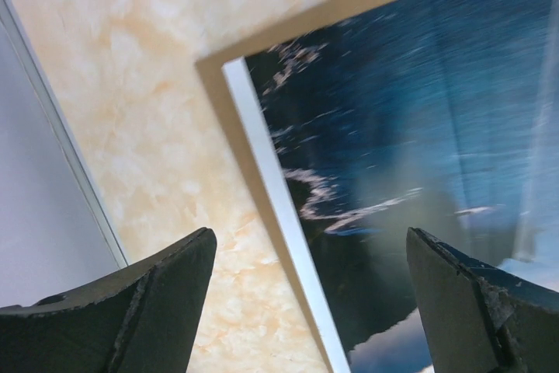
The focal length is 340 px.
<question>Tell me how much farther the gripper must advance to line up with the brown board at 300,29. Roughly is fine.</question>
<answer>16 centimeters</answer>
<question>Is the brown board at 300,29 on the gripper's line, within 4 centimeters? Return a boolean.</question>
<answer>true</answer>
